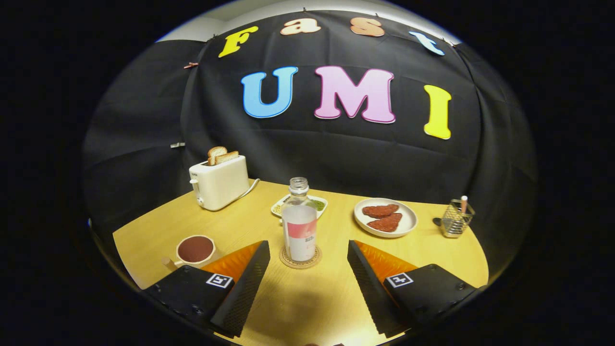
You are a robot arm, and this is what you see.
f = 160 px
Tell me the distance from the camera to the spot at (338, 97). ~0.580 meters
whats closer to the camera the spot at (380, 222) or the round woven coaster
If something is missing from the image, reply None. The round woven coaster
